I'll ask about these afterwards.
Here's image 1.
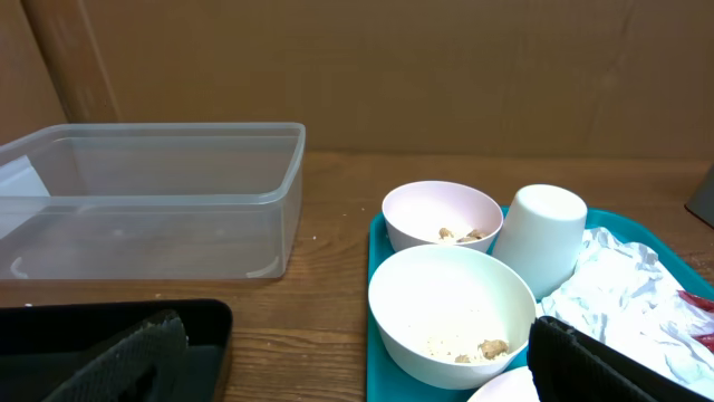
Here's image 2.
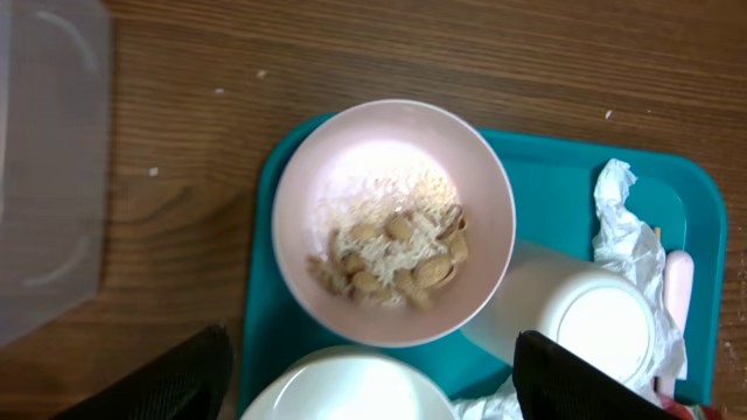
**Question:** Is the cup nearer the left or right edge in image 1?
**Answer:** right

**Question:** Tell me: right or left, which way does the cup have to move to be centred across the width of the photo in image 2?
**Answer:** left

